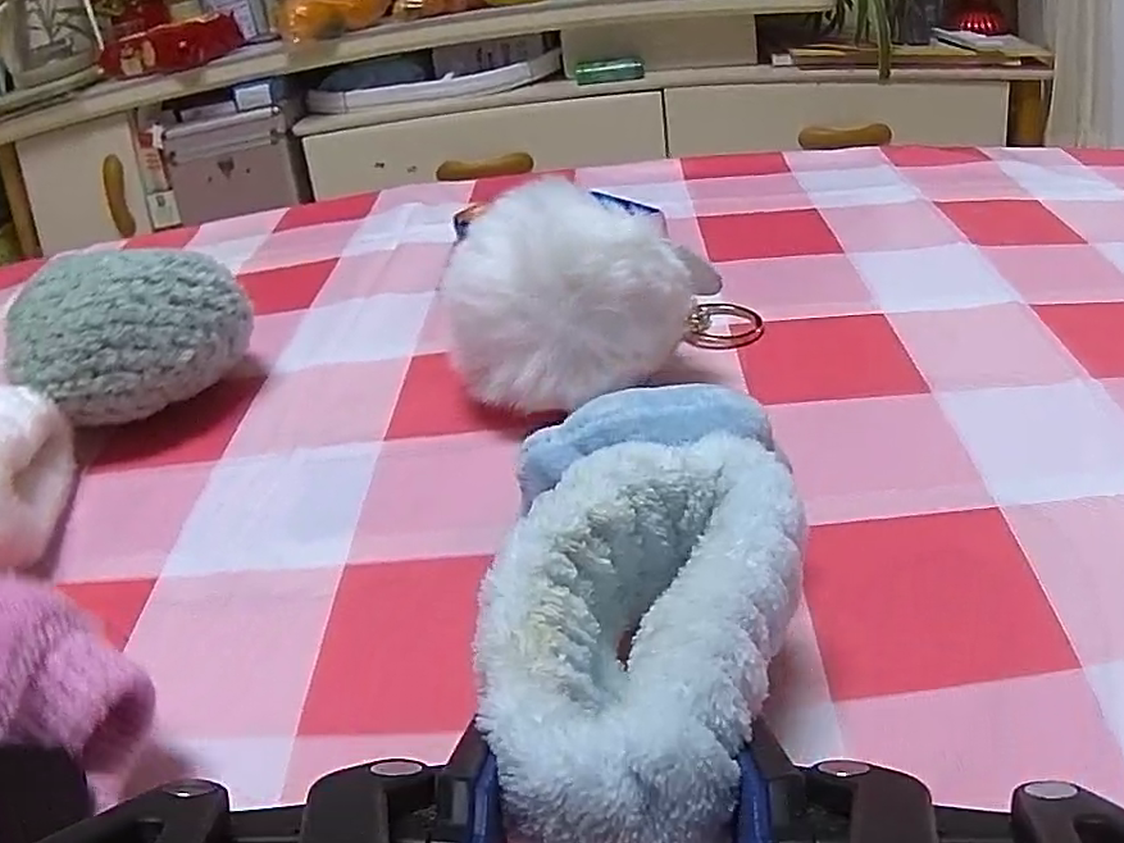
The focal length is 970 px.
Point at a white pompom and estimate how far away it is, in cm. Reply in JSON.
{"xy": [568, 295], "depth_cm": 24.9}
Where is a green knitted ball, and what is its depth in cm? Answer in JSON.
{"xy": [119, 335], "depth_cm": 26.7}
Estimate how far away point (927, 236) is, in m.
0.383
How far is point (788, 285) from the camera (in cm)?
35.4
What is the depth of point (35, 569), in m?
0.251
